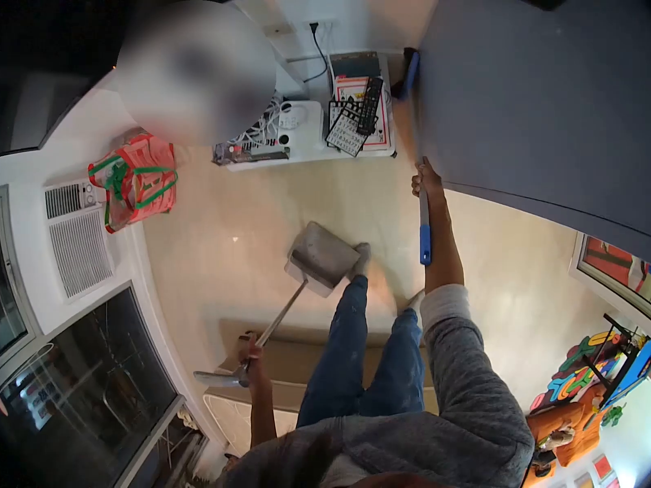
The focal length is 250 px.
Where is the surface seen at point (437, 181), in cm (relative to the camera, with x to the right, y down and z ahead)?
(24.3, -13.8, 49.5)

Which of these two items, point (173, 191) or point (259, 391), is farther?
point (173, 191)

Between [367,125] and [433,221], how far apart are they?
436 mm

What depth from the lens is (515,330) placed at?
3.094ft

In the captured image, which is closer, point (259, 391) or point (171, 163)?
point (259, 391)

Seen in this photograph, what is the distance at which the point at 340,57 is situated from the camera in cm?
71.3

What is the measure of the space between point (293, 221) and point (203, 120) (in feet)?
2.045

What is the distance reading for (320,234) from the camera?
3.374 feet

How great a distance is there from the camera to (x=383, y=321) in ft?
3.519

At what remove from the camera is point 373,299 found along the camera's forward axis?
107.4 cm

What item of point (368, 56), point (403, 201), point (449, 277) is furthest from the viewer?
point (403, 201)

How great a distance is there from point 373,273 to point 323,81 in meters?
0.800

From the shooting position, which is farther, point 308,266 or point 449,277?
point 308,266

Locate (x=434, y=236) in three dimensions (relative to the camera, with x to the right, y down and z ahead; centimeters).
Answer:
(20.4, -1.4, 44.0)

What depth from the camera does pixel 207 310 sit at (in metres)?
1.256

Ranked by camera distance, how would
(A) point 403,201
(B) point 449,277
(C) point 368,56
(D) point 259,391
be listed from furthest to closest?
1. (A) point 403,201
2. (C) point 368,56
3. (D) point 259,391
4. (B) point 449,277

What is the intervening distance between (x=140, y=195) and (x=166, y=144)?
360 millimetres

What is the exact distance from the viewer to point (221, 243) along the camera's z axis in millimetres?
1132

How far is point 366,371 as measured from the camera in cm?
62.5

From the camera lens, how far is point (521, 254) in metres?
0.914

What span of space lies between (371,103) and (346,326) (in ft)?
2.227

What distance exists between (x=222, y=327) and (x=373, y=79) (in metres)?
1.408

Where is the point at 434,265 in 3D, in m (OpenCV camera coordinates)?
(0.193, 0.040, 0.416)
